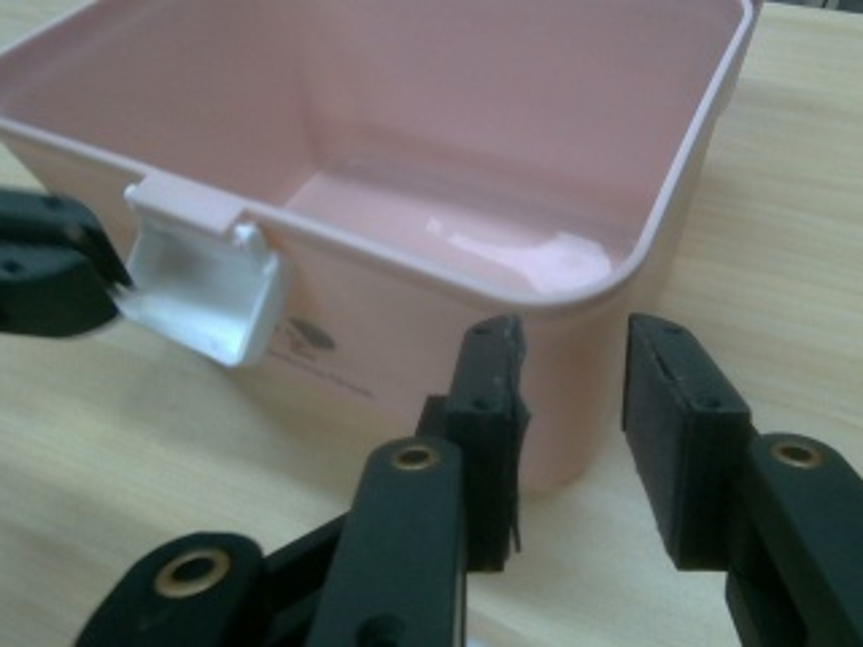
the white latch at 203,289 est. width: 4.6 centimeters
